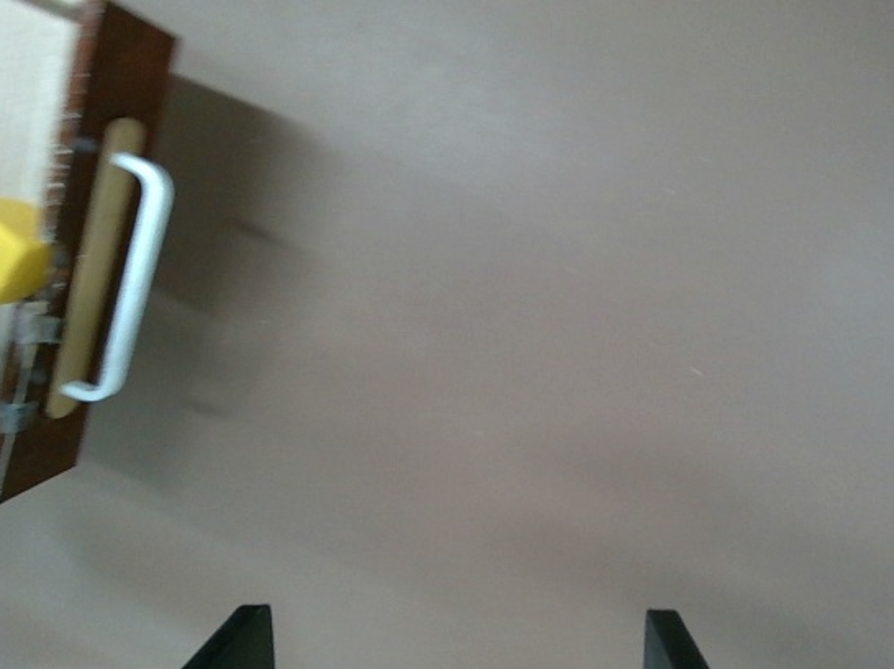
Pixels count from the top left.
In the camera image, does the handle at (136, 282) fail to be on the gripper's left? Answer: No.
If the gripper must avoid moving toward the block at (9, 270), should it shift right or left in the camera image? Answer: Right.
